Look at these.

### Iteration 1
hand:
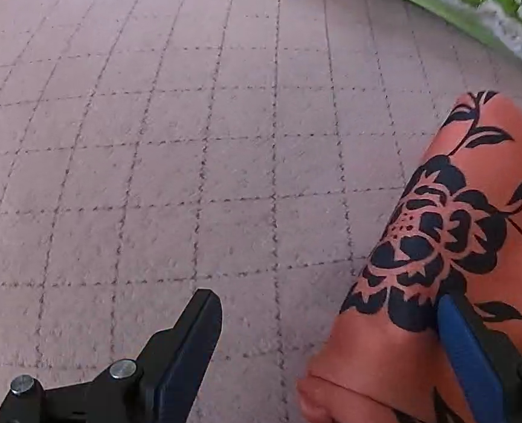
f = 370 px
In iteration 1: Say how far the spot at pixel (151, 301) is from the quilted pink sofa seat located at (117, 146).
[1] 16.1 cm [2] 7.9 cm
2

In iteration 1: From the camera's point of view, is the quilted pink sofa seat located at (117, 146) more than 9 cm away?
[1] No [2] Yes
2


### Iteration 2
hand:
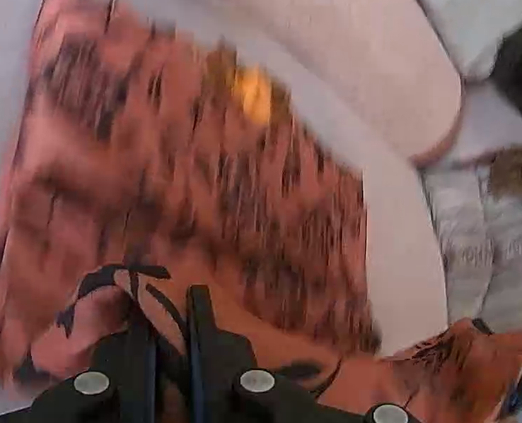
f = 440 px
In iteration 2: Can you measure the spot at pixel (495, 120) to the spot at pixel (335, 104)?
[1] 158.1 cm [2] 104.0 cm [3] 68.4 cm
3


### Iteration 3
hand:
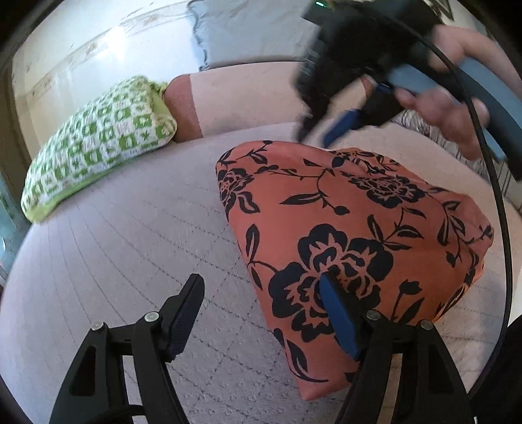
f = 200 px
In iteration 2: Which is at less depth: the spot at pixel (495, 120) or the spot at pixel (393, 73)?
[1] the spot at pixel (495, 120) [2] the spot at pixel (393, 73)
2

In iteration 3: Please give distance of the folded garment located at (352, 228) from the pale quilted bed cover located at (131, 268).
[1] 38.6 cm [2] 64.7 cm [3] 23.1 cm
3

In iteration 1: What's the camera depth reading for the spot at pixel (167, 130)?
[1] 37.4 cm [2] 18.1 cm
2

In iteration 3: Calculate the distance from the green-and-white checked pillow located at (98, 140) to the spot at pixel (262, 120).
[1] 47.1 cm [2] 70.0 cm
1

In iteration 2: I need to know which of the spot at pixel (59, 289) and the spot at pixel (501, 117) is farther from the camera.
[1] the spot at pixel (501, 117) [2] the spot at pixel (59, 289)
1

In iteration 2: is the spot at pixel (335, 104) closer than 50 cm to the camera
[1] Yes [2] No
2

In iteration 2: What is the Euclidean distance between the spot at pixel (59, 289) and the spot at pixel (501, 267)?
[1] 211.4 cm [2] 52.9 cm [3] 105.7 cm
3

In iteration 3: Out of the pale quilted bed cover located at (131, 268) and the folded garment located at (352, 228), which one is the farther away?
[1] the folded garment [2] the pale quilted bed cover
2

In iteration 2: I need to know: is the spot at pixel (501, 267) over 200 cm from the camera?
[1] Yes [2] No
2

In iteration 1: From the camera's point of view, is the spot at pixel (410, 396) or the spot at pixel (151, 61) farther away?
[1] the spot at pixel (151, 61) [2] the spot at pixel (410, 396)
1

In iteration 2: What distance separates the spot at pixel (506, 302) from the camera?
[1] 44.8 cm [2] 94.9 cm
2

